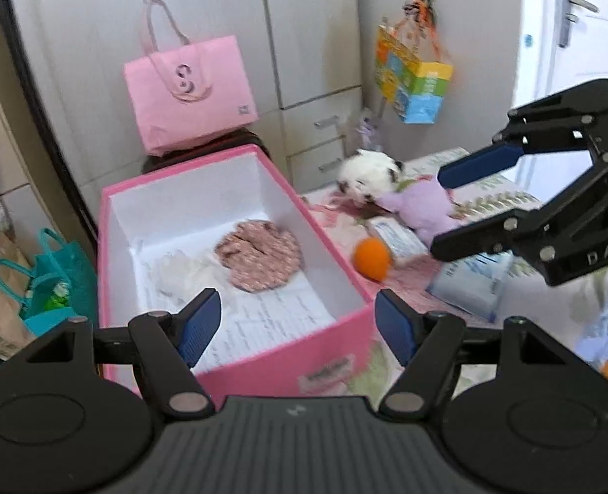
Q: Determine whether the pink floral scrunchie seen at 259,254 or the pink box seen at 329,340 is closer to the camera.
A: the pink box
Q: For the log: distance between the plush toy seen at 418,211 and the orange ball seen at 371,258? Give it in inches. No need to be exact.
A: about 3 inches
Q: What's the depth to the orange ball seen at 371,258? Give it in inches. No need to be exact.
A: about 16 inches
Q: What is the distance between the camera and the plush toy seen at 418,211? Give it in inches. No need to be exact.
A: about 17 inches
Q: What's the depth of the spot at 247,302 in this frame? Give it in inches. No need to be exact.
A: about 16 inches
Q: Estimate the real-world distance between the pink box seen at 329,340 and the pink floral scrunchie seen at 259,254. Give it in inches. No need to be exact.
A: about 7 inches
